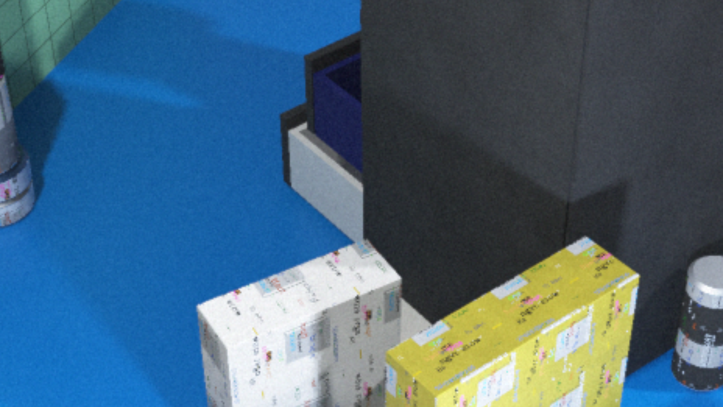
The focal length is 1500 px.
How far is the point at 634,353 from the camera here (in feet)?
4.803

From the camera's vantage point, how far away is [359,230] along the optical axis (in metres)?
1.599

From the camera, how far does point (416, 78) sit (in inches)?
53.63

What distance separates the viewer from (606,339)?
3.951ft

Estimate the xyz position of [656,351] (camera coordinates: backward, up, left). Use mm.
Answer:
(-1490, -143, -285)

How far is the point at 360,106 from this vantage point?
4.906ft

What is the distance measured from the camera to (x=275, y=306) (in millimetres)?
1277

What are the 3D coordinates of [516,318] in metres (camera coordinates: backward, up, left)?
(-1.147, -0.087, -0.116)

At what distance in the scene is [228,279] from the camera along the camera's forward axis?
158.8 centimetres

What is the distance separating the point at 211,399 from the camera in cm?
134.6

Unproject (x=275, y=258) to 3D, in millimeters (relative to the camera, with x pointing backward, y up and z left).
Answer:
(-1613, -59, 93)

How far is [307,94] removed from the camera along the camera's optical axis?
1562 millimetres
